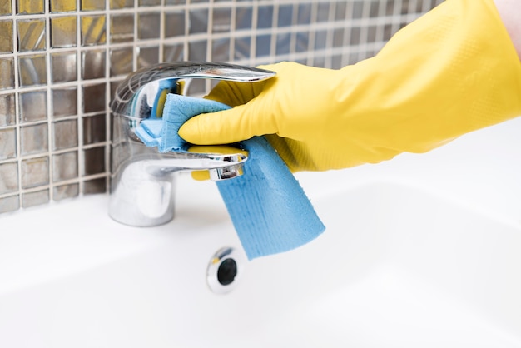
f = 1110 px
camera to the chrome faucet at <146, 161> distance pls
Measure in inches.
31.0 inches

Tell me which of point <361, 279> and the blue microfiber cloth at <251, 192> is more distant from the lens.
point <361, 279>

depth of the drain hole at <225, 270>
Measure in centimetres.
83.7 centimetres

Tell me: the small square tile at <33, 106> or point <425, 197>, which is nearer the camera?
the small square tile at <33, 106>

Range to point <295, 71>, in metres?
0.732 metres

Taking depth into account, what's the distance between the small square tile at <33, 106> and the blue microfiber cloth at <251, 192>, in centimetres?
16.8 centimetres

